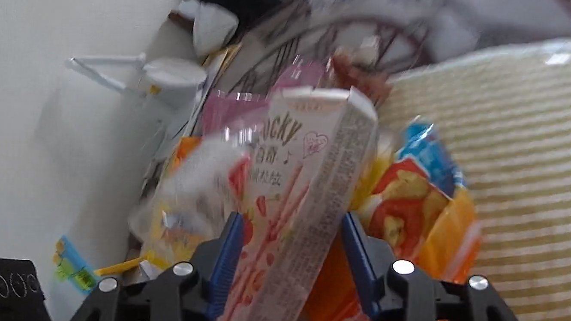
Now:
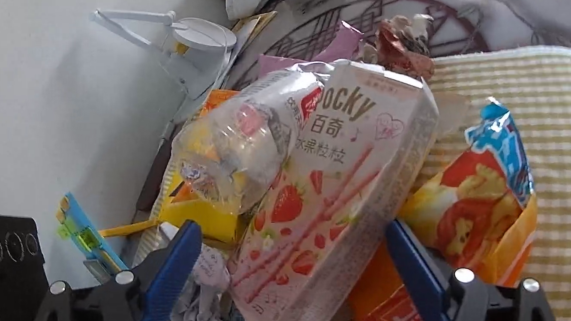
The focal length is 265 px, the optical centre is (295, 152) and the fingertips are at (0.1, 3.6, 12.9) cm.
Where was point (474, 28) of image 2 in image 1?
[421, 43]
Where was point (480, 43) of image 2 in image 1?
[427, 56]
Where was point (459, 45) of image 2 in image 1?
[407, 62]
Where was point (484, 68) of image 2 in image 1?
[430, 82]
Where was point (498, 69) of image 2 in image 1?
[443, 81]
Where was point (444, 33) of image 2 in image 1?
[392, 51]
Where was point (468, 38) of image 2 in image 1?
[415, 53]
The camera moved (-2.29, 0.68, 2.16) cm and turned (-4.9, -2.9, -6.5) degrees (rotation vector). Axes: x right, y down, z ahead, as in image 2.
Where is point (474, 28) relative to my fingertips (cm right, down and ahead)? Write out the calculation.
Match in image 1: (421, 43)
Lens distortion: too large to triangulate
Depth: about 20.0 cm
Right of the camera: about 18.1 cm
Down from the camera: about -12.6 cm
Offset = (right, down, depth) - fingertips = (18.1, -12.6, 20.0) - (0.1, 3.6, 12.9) = (18.0, -16.2, 7.1) cm
If I closed now, would that point be between the fingertips? no
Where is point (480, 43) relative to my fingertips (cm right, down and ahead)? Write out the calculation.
Match in image 1: (427, 56)
Lens distortion: too large to triangulate
Depth: about 18.8 cm
Right of the camera: about 17.4 cm
Down from the camera: about -10.3 cm
Offset = (right, down, depth) - fingertips = (17.4, -10.3, 18.8) - (0.1, 3.6, 12.9) = (17.3, -13.9, 5.9) cm
If I closed now, would that point be between the fingertips? no
